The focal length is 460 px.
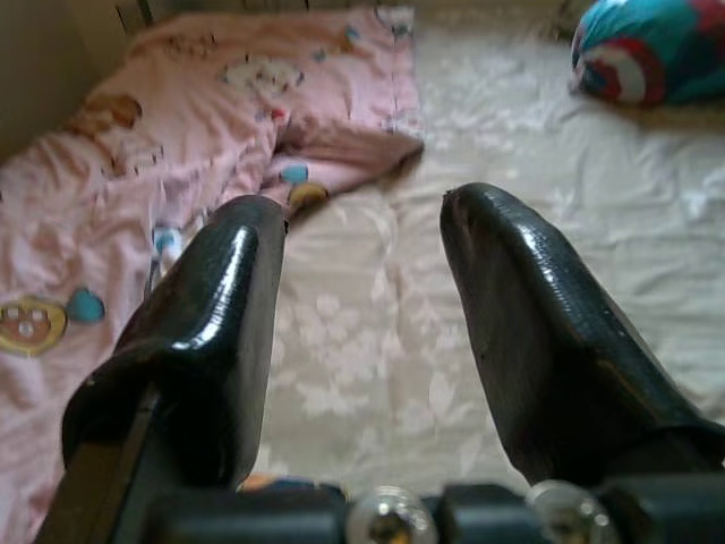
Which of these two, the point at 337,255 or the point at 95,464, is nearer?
the point at 95,464

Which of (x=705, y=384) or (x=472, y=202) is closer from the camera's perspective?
(x=472, y=202)

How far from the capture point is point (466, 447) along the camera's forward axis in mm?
399

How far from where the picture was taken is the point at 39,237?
544 millimetres

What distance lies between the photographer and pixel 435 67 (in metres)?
0.95

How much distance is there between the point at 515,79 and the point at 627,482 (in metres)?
0.97

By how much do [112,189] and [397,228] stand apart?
36.5 centimetres

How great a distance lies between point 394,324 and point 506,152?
39.1cm

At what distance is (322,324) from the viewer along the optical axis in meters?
0.50

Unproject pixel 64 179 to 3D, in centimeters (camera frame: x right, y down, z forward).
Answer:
(-45.1, -13.6, 68.7)

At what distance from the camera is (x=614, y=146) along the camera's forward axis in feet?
2.37

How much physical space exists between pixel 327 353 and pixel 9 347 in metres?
0.31

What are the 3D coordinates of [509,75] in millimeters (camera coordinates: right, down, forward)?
(295, -390, 910)

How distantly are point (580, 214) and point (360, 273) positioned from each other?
31.4 cm

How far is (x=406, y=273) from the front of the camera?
551 millimetres

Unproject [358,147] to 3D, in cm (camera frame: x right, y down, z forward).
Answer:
(-0.6, -18.0, 67.7)

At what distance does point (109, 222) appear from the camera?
0.53 meters

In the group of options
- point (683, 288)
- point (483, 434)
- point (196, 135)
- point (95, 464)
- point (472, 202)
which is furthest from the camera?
point (196, 135)

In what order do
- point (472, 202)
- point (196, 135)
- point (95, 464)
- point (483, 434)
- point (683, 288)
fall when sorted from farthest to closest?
1. point (196, 135)
2. point (683, 288)
3. point (483, 434)
4. point (472, 202)
5. point (95, 464)

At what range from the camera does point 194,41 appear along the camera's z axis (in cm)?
101.4

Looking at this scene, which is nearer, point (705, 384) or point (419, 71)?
point (705, 384)

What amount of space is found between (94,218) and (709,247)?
755mm

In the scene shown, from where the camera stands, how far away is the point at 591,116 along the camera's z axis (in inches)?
30.94
